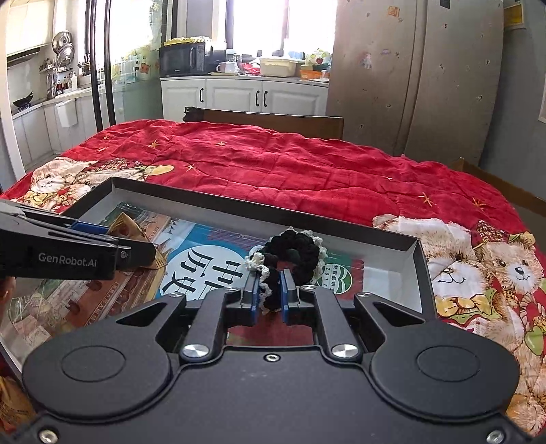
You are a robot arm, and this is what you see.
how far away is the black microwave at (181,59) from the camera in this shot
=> 1.62 meters or so.
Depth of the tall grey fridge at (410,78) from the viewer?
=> I'd say 0.96 meters.
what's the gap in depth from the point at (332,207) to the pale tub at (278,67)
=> Around 1.29 meters deeper.
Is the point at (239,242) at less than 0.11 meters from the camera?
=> nope
